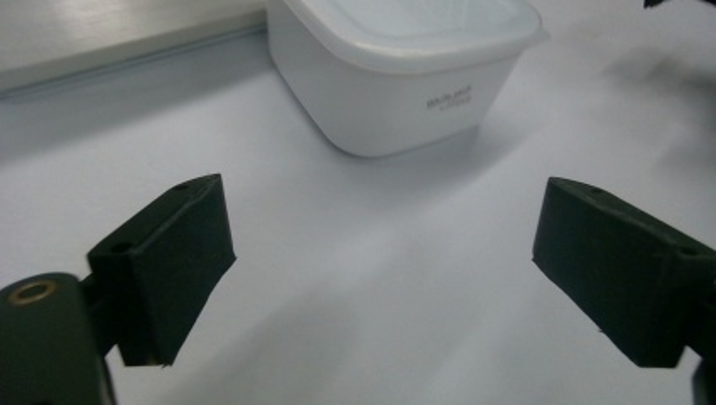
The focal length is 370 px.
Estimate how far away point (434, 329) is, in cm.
13.6
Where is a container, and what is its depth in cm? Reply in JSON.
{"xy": [395, 66], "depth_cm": 13.3}
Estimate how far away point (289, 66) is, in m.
0.20
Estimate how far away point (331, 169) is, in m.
0.18
